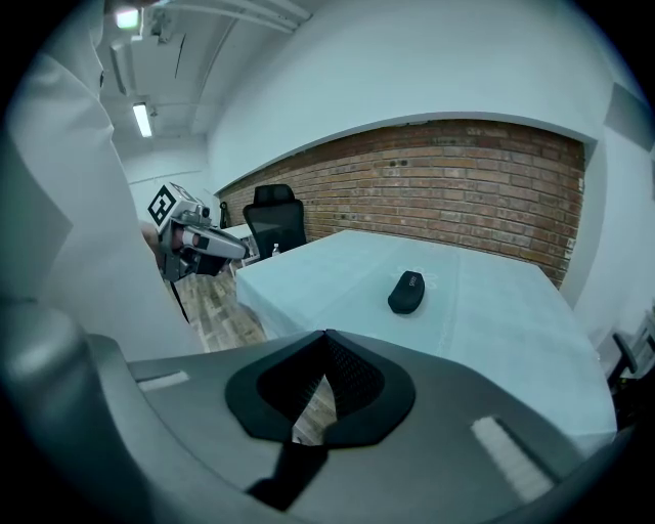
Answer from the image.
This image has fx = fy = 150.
Question: Along the optical axis, what's the offset from the spot at pixel (255, 122) to the spot at pixel (218, 150)? Give it in millimetres.
Answer: The spot at pixel (218, 150) sits 957 millimetres further back.

Question: Camera-to-brick wall near (462, 173) range? Give it in millimetres.
Answer: Looks like 555 millimetres.

Question: quick check: the spot at pixel (394, 167) or the spot at pixel (430, 307) closer to cam?
Answer: It's the spot at pixel (430, 307).

Question: How far back from the lens is the spot at pixel (397, 208)? Give it in millimetres.
Answer: Its depth is about 850 millimetres.

Question: Could you estimate how far the spot at pixel (354, 204) is from the camera? Give it in millimetres.
Answer: Roughly 1036 millimetres.

Question: Checking: how far is the spot at pixel (277, 330) from my camera right now? Give it in millimetres.
Answer: Its depth is about 424 millimetres.

